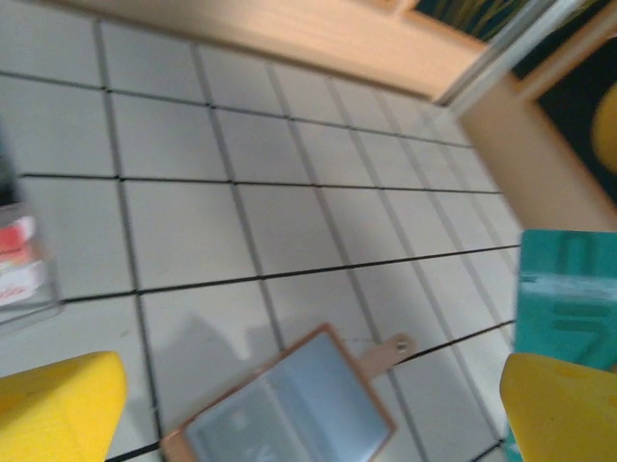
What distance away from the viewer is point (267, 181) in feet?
1.281

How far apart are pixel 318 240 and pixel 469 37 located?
1.647ft

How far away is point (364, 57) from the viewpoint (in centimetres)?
60.1

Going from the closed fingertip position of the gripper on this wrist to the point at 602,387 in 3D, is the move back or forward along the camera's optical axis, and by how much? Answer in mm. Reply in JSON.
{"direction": "back", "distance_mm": 21}

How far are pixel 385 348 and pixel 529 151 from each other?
50.9cm

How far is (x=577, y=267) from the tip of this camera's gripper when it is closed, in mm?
106

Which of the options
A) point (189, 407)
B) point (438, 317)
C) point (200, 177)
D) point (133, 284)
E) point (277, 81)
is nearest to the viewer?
point (189, 407)

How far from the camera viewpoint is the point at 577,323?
13.6cm

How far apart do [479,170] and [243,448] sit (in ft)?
1.944

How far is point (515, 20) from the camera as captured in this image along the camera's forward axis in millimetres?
637

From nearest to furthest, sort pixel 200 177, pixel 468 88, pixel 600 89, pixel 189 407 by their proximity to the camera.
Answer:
1. pixel 189 407
2. pixel 200 177
3. pixel 600 89
4. pixel 468 88

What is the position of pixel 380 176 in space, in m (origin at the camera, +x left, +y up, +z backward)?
(-0.096, 0.074, -0.496)

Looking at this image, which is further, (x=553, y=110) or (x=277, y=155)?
(x=553, y=110)

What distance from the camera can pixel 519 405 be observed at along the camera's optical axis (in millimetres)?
88

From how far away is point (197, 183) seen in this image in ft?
1.129

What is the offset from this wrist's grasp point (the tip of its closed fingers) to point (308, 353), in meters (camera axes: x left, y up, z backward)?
(0.000, -0.064, -0.216)

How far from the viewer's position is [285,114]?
1.518 ft

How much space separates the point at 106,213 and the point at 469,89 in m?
0.688

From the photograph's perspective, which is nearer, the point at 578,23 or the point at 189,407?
the point at 189,407

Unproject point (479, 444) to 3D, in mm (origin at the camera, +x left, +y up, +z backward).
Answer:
(-162, -198, -353)

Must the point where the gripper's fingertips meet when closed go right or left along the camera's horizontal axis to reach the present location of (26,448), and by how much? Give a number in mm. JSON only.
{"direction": "left", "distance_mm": 48}

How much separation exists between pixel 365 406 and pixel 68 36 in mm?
429

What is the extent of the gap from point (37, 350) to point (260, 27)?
44.5 cm

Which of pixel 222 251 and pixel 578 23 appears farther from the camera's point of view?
pixel 578 23

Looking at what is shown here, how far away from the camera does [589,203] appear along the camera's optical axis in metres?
0.594

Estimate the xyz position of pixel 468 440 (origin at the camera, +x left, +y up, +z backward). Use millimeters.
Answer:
(-149, -191, -348)

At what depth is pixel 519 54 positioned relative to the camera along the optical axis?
2.166ft
